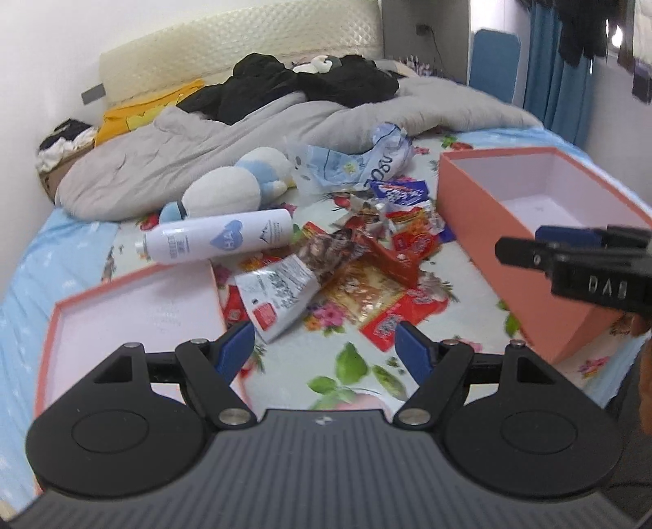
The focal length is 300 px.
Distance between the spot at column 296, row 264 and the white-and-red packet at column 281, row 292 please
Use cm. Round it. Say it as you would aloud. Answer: four centimetres
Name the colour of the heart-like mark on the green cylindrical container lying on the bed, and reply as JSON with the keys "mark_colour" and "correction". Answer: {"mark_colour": "blue", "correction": "The cylindrical container is white, not green."}
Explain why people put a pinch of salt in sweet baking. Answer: A little salt balances the sweetness and brings out the other flavours.
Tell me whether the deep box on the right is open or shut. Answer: It is open, with its inside showing.
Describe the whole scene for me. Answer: A messy bed in a bedroom is covered with bedding, clothes, a stuffed toy and a pile of snack packets. A box and a shallow lid sit on either side of the pile, and a black gripper reaches in from the bottom edge. Curtains and hanging clothes are in the background.
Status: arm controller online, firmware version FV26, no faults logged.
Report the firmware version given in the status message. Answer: Firmware version FV26
